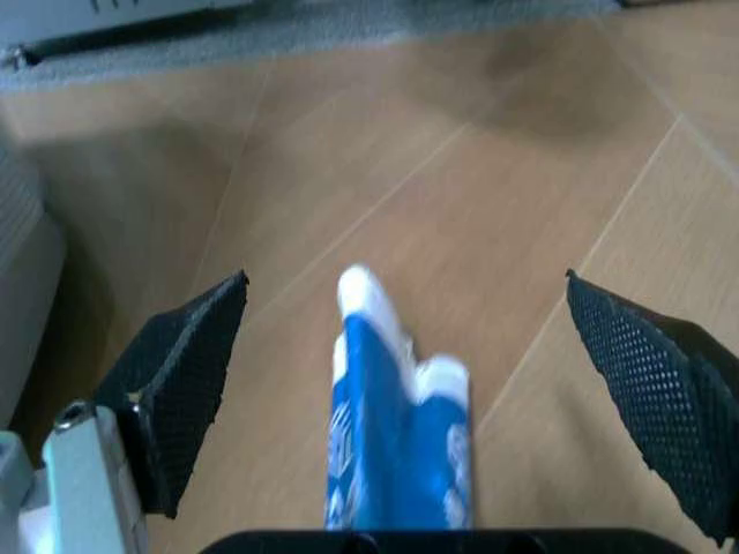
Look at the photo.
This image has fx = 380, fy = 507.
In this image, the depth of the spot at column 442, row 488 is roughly 149 millimeters.
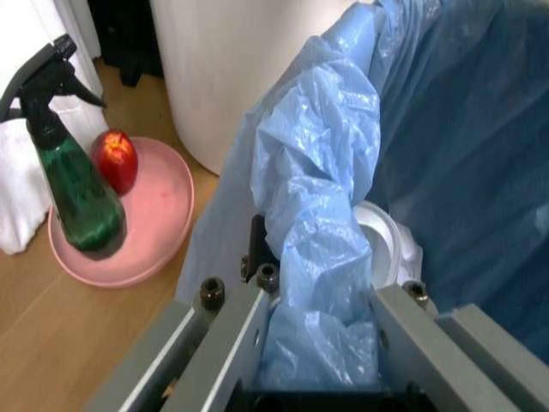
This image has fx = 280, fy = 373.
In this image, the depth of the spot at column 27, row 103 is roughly 263 millimeters.
